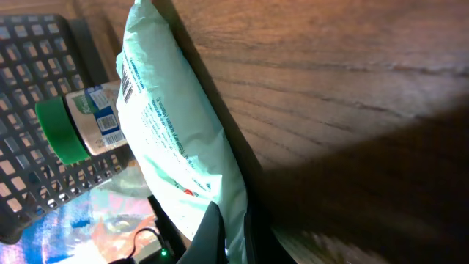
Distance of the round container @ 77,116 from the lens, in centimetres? Maybe 21.2cm.
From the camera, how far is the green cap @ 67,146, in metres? Looks like 0.210m.
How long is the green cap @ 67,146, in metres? Around 0.061m long.
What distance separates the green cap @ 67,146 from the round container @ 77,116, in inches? Roughly 1.1in.
